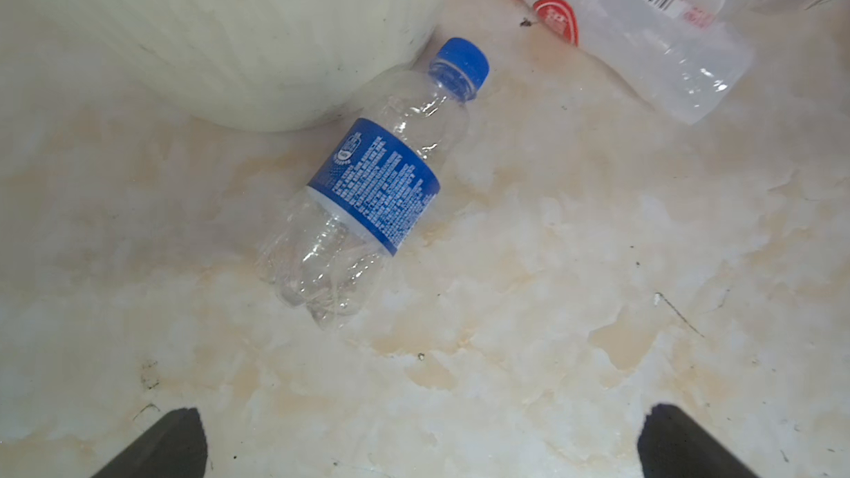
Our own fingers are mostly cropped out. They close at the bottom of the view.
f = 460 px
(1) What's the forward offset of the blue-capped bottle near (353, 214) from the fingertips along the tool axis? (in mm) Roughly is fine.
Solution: around 120 millimetres
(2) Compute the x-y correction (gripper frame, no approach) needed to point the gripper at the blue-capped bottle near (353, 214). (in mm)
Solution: left: 27 millimetres, then down: 22 millimetres
